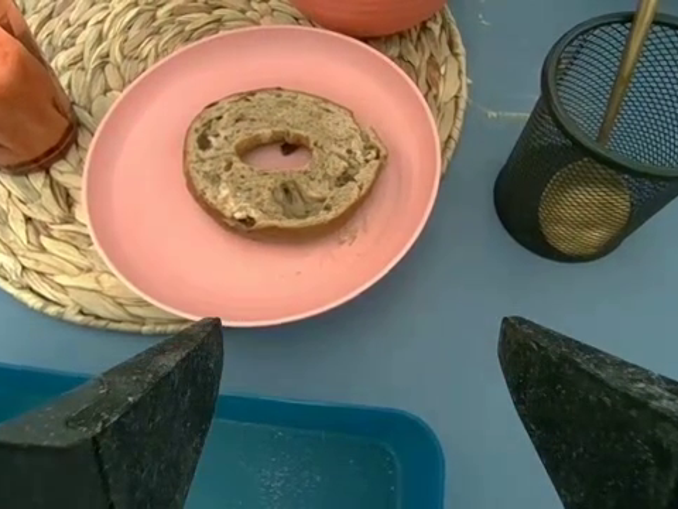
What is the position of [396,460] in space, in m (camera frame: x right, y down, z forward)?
(0.028, 0.101, 0.223)

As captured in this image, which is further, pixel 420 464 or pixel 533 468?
pixel 533 468

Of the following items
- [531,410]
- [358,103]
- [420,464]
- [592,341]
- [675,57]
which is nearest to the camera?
[531,410]

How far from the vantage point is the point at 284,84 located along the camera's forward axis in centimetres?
29.1

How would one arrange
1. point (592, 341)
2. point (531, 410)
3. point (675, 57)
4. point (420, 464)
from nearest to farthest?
point (531, 410)
point (420, 464)
point (675, 57)
point (592, 341)

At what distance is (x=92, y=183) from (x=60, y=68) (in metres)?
0.138

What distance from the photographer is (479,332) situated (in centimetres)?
25.2

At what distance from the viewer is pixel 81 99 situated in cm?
31.2

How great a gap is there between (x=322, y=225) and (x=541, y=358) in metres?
0.159

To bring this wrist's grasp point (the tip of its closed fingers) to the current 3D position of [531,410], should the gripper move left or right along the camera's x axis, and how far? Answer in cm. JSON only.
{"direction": "right", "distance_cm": 3.2}

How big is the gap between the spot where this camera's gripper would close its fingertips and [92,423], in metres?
0.065

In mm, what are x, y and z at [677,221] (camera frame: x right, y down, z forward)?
(202, -20, 275)

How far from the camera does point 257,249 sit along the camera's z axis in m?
0.259

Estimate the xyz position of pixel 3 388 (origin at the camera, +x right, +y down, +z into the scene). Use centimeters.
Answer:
(-17.5, 7.0, 23.2)

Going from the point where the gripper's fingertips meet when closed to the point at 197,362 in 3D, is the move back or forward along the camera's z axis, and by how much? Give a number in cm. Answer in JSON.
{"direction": "back", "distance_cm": 2.4}

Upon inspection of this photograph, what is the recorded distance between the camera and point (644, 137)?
0.784ft

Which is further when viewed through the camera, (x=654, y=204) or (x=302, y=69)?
(x=302, y=69)

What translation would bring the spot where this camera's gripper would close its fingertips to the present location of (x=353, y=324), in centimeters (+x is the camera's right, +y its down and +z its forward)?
(0.0, 1.9, 14.6)

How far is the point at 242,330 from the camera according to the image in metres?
0.256

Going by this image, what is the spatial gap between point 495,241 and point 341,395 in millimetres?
127

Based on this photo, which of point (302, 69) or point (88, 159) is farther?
point (302, 69)

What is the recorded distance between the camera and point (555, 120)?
0.630ft

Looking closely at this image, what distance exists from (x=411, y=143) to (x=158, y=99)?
158 mm

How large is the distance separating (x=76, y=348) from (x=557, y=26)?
1.277 feet

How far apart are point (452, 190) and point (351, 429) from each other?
0.156 meters

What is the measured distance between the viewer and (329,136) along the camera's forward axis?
26.3 centimetres

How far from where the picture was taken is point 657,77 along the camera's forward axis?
0.221 metres
